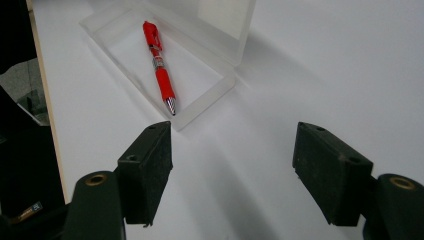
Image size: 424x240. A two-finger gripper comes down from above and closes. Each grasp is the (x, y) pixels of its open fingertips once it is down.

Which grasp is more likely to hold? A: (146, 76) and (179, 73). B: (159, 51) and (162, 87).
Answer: A

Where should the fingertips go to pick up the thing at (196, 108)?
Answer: [[145, 74], [175, 61]]

